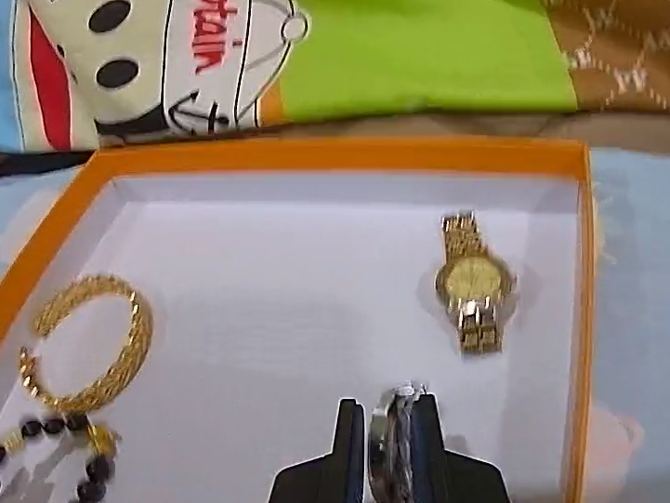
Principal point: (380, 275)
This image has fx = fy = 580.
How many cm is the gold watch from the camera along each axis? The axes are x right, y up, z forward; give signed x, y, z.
(2.6, -0.2, 17.2)

